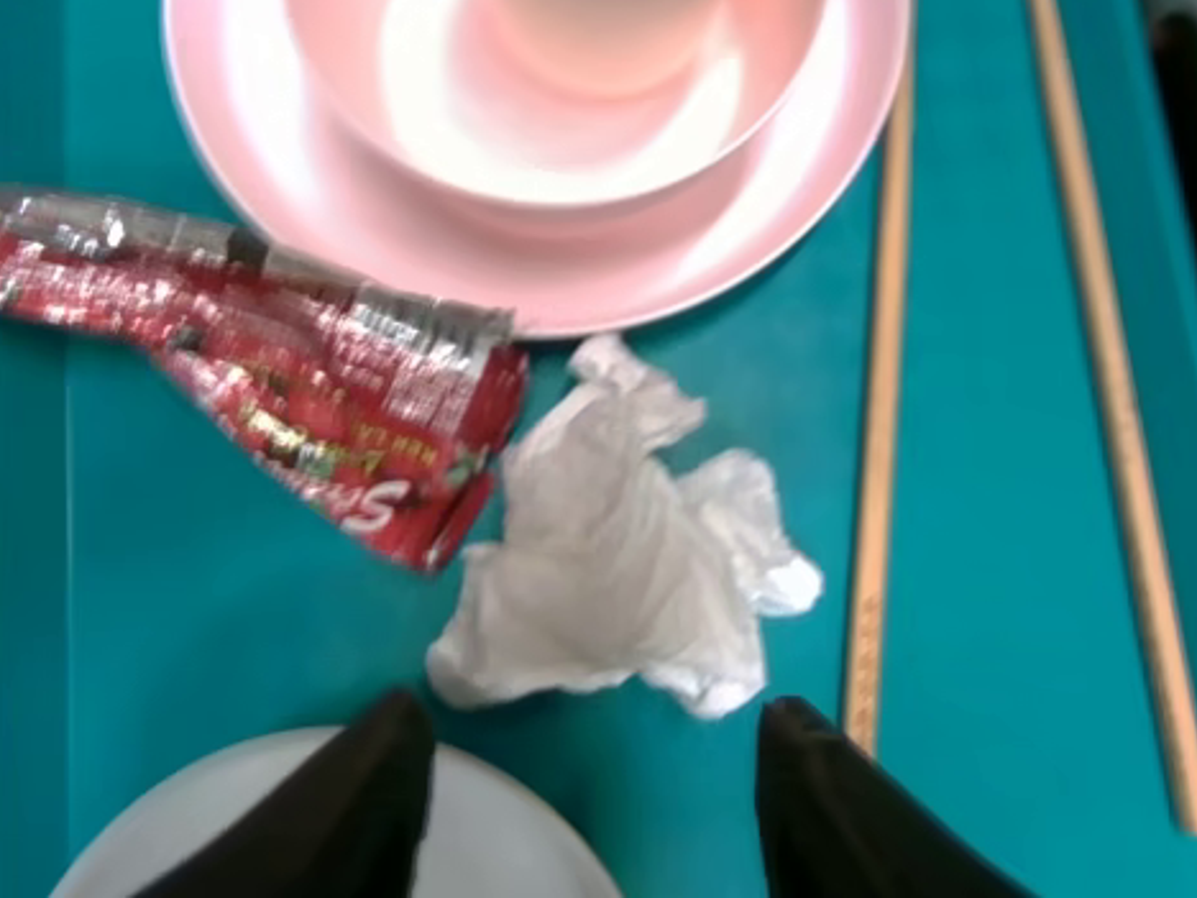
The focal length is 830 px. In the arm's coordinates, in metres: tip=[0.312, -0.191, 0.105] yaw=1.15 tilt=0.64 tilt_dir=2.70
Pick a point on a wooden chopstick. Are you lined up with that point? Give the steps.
Wooden chopstick: pixel (1103, 326)
Spot straight below the gripper: (587, 682)
Offset right in the picture ≈ 0.133 m
Offset up in the picture ≈ 0.086 m
Picture right, in the arm's axes = (cos(yaw), sin(yaw)) = (cos(1.15), sin(1.15)) = (0.408, 0.913)
Picture up, in the arm's axes = (-sin(yaw), cos(yaw)) = (-0.913, 0.408)
Move = offset right · picture right + offset up · picture up = 0.133 · (0.408, 0.913) + 0.086 · (-0.913, 0.408) = (-0.024, 0.157) m
Target = tip + move = (0.312, -0.191) + (-0.024, 0.157) = (0.288, -0.034) m
Length of the move = √((-0.024)² + 0.157²) = 0.159 m
Lined up (within 0.02 m)? 0.159 ≥ 0.02, so no
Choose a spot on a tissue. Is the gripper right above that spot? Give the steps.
Tissue: pixel (633, 576)
Spot straight below the gripper: (587, 682)
Offset right in the picture ≈ 0.008 m
Offset up in the picture ≈ 0.019 m
Picture right, in the arm's axes = (cos(yaw), sin(yaw)) = (cos(1.15), sin(1.15)) = (0.408, 0.913)
Picture up, in the arm's axes = (-sin(yaw), cos(yaw)) = (-0.913, 0.408)
Move = offset right · picture right + offset up · picture up = 0.008 · (0.408, 0.913) + 0.019 · (-0.913, 0.408) = (-0.014, 0.015) m
Target = tip + move = (0.312, -0.191) + (-0.014, 0.015) = (0.298, -0.176) m
Length of the move = √((-0.014)² + 0.015²) = 0.021 m
Lined up (within 0.02 m)? 0.021 ≥ 0.02, so no
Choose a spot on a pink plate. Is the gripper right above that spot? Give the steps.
Pink plate: pixel (615, 272)
Spot straight below the gripper: (587, 682)
Offset right in the picture ≈ 0.006 m
Offset up in the picture ≈ 0.091 m
Picture right, in the arm's axes = (cos(yaw), sin(yaw)) = (cos(1.15), sin(1.15)) = (0.408, 0.913)
Picture up, in the arm's axes = (-sin(yaw), cos(yaw)) = (-0.913, 0.408)
Move = offset right · picture right + offset up · picture up = 0.006 · (0.408, 0.913) + 0.091 · (-0.913, 0.408) = (-0.081, 0.043) m
Target = tip + move = (0.312, -0.191) + (-0.081, 0.043) = (0.231, -0.148) m
Length of the move = √((-0.081)² + 0.043²) = 0.092 m
Lined up (within 0.02 m)? 0.092 ≥ 0.02, so no
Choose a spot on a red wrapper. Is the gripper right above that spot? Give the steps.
Red wrapper: pixel (359, 382)
Spot straight below the gripper: (587, 682)
Offset right in the picture ≈ -0.052 m
Offset up in the picture ≈ 0.063 m
Picture right, in the arm's axes = (cos(yaw), sin(yaw)) = (cos(1.15), sin(1.15)) = (0.408, 0.913)
Picture up, in the arm's axes = (-sin(yaw), cos(yaw)) = (-0.913, 0.408)
Move = offset right · picture right + offset up · picture up = -0.052 · (0.408, 0.913) + 0.063 · (-0.913, 0.408) = (-0.079, -0.022) m
Target = tip + move = (0.312, -0.191) + (-0.079, -0.022) = (0.233, -0.213) m
Length of the move = √((-0.079)² + (-0.022)²) = 0.082 m
Lined up (within 0.02 m)? 0.082 ≥ 0.02, so no
